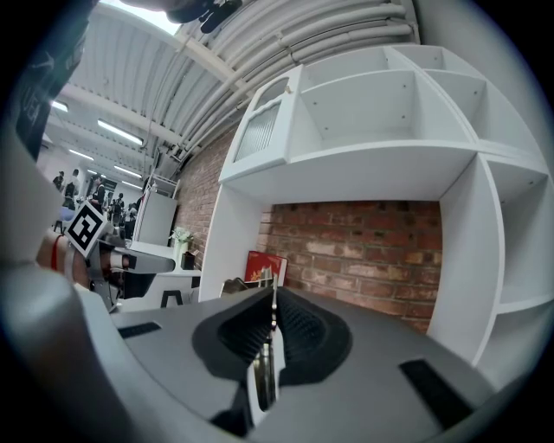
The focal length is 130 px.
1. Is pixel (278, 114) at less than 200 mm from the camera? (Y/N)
N
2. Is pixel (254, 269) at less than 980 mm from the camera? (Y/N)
Y
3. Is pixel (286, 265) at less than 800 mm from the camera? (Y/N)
Y
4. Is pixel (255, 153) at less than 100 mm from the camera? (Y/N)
N
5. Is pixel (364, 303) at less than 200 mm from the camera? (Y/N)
N
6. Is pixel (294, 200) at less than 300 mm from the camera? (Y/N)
N
